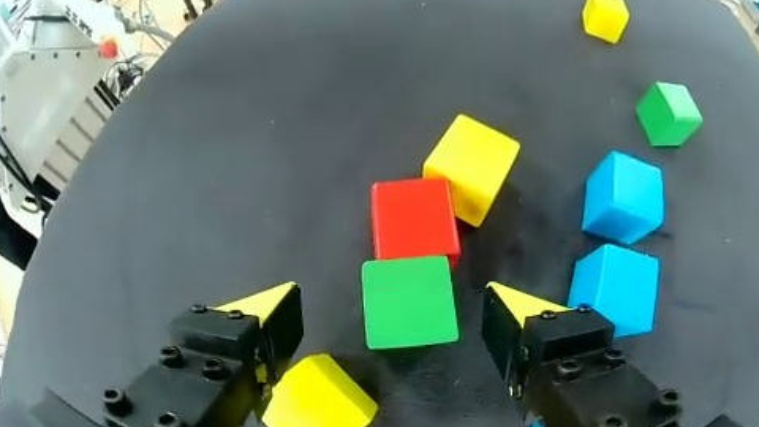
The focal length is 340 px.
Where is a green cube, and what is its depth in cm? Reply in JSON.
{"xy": [408, 299], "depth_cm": 10.4}
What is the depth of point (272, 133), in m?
0.178
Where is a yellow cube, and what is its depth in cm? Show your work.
Position in the image: (472, 166)
Endpoints: (434, 150), (502, 187)
Span in the image = √((502 - 434)² + (187 - 150)²) = 77 px
Physical span ≈ 3.1 cm
Depth = focal length · physical span / span in the image = 340 · 3.1 / 77 = 13.7 cm
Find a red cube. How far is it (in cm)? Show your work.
Position in the image: (415, 219)
Endpoints: (372, 219), (456, 219)
Span in the image = 456 - 372 = 84 px
Physical span ≈ 3.0 cm
Depth = focal length · physical span / span in the image = 340 · 3.0 / 84 = 12.1 cm
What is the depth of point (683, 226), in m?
0.141
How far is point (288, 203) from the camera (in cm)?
15.6
